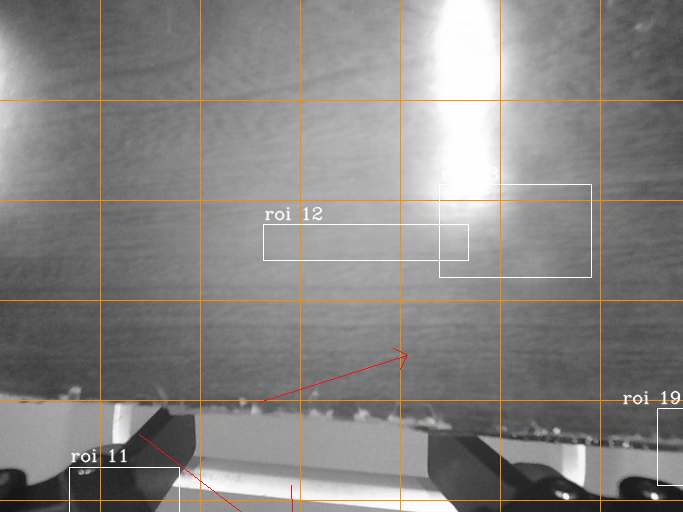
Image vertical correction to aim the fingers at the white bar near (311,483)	down
